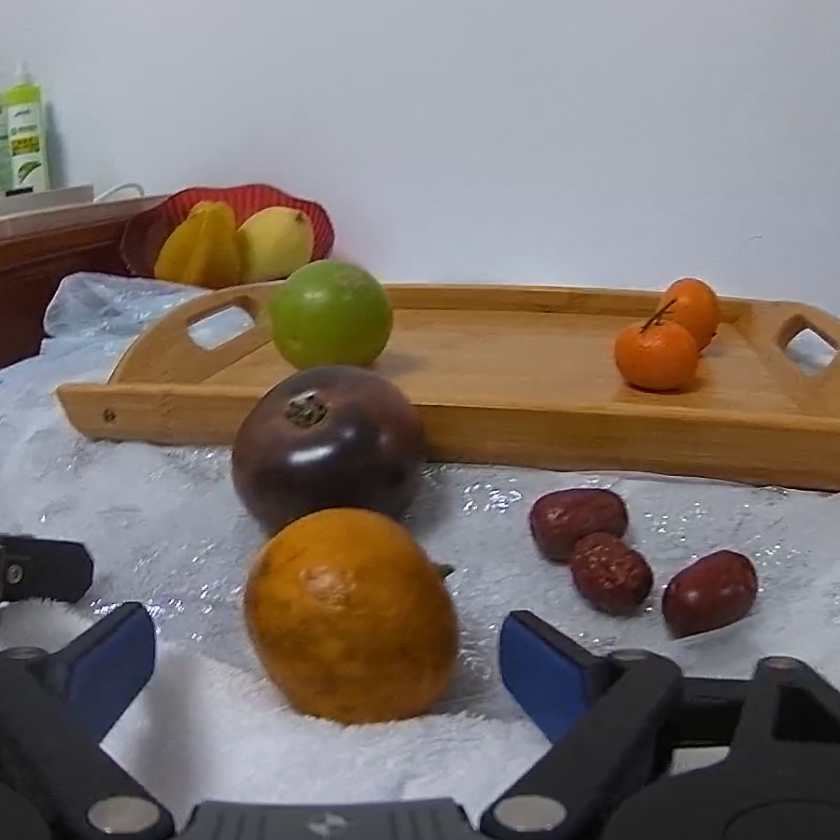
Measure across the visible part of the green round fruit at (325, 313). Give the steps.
Actual size ≈ 6.0 cm
Endpoints: (269, 316), (392, 311)
Apparent size = √((392 − 269)² + (316 − 311)²) = 123 px
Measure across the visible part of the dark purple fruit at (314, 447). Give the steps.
Actual size ≈ 6.3 cm
Endpoints: (232, 458), (422, 434)
Apparent size = √((422 − 232)² + (458 − 434)²) = 192 px
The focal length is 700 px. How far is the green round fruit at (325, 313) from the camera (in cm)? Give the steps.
Distance = focal length × actual size / apparent size = 700 × 6.0 / 123 = 34.1 cm
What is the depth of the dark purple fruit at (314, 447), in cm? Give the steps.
Distance = focal length × actual size / apparent size = 700 × 6.3 / 192 = 23.0 cm
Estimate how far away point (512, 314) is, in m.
0.462
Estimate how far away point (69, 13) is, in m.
0.795
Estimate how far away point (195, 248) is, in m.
0.605
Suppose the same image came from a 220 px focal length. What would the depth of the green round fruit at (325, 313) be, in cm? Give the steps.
Distance = focal length × actual size / apparent size = 220 × 6.0 / 123 = 10.7 cm
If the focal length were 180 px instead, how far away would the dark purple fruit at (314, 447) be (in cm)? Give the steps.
Distance = focal length × actual size / apparent size = 180 × 6.3 / 192 = 5.9 cm
